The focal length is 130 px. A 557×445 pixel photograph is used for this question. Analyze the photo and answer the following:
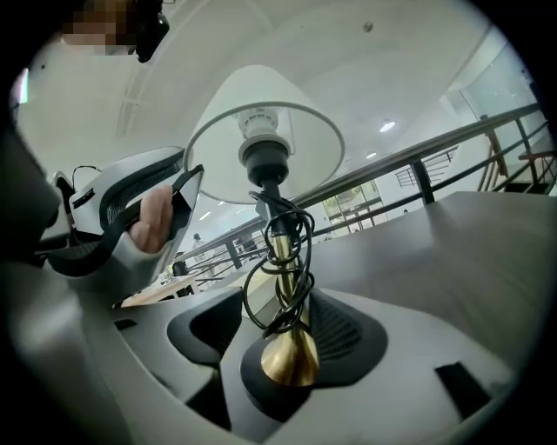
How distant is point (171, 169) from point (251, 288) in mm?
284

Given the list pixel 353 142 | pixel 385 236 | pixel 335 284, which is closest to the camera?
pixel 335 284

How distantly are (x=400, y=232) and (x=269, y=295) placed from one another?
439mm

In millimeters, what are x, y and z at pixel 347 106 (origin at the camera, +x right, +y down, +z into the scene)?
(1909, -3160, 2670)

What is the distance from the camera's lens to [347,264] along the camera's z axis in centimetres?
32.0

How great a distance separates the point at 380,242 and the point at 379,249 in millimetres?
54

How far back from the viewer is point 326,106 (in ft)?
8.738

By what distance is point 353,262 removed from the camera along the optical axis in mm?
320

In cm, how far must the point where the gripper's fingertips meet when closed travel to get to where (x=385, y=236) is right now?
44.1

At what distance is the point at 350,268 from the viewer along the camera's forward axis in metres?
0.300

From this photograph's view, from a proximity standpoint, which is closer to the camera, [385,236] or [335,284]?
[335,284]

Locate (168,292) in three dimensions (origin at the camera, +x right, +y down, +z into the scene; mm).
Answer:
(-967, 630, 872)

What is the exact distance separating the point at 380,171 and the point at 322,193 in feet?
1.017

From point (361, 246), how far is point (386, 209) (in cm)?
37.8

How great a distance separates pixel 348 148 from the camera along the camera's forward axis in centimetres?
392.5

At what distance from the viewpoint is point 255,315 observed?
0.821 feet

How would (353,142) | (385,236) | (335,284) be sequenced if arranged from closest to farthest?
(335,284) < (385,236) < (353,142)

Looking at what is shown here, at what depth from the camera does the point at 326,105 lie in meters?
2.640

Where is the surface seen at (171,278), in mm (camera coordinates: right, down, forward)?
(-1220, 655, 1181)

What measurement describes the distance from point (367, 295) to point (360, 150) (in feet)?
17.681

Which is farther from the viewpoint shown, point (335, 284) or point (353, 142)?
point (353, 142)

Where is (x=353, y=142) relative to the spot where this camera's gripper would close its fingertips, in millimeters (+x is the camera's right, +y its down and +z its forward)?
(2573, -2716, 3610)

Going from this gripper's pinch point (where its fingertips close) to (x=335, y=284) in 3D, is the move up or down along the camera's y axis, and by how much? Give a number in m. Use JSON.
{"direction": "down", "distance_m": 0.088}

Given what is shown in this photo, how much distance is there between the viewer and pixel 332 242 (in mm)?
557

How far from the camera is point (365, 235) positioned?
0.473 m
